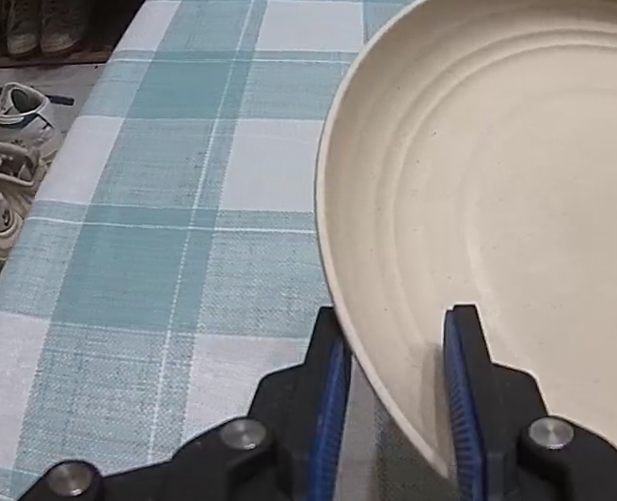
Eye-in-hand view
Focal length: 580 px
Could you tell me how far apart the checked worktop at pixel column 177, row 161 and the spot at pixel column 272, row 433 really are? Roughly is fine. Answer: Around 26 centimetres.
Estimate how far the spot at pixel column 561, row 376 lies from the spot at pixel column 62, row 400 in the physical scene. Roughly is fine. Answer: Around 20 centimetres.
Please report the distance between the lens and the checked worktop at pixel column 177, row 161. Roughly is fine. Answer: Around 32 centimetres.
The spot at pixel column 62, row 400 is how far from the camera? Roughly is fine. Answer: Around 23 centimetres.
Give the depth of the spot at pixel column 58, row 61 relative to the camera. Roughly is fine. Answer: Around 116 centimetres.
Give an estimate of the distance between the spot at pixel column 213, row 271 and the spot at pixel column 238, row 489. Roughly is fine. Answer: Around 20 centimetres.
